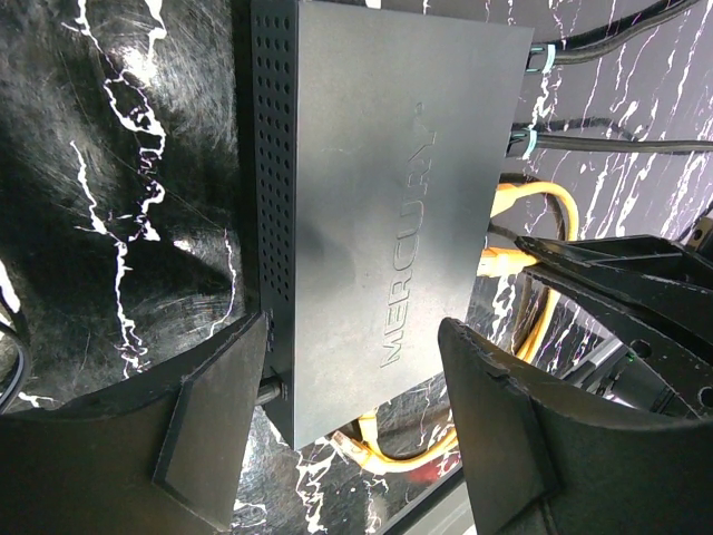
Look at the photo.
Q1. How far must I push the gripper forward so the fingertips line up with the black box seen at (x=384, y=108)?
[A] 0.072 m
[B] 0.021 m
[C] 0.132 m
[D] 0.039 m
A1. [D] 0.039 m

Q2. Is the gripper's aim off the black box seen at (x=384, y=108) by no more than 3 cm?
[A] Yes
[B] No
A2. [B] No

